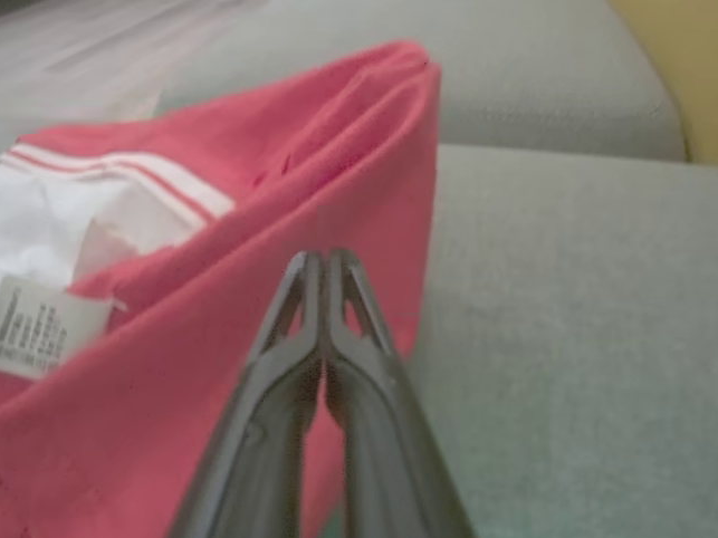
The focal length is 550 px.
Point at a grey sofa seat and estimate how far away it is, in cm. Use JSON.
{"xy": [553, 87], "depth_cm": 52.0}
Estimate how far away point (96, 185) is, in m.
0.23
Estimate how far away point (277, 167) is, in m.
0.20
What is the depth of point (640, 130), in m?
0.50
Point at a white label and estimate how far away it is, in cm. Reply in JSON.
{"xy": [41, 325], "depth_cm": 14.3}
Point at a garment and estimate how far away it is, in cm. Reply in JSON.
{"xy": [1, 476], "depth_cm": 13.9}
